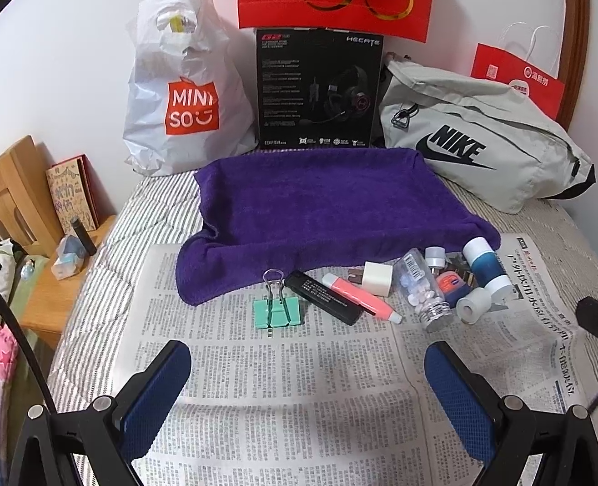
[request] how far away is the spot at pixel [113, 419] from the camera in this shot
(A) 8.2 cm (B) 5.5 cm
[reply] (B)
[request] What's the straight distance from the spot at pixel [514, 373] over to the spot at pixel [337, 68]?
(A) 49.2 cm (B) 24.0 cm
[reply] (A)
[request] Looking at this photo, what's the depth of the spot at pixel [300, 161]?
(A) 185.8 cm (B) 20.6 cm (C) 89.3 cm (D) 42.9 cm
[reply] (D)
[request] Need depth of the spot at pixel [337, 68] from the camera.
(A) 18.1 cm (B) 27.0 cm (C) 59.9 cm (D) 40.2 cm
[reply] (D)
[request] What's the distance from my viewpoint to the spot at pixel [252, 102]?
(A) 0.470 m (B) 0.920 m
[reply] (A)
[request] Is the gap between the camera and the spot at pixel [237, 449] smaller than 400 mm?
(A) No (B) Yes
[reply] (B)
